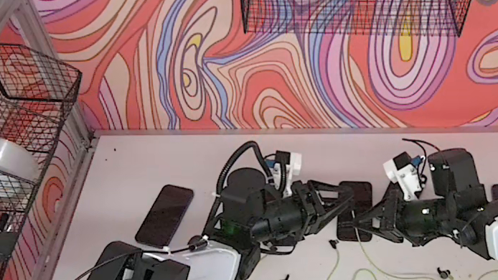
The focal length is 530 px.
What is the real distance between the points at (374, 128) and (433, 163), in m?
0.515
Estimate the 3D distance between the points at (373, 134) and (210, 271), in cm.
69.9
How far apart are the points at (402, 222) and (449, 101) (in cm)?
49.3
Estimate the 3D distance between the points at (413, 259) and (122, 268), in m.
0.613
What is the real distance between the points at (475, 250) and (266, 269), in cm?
43.6
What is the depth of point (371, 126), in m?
1.264
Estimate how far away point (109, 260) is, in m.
0.536
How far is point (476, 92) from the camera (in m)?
1.190
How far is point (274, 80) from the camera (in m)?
1.157
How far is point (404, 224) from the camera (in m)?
0.816
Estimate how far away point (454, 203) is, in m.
0.737
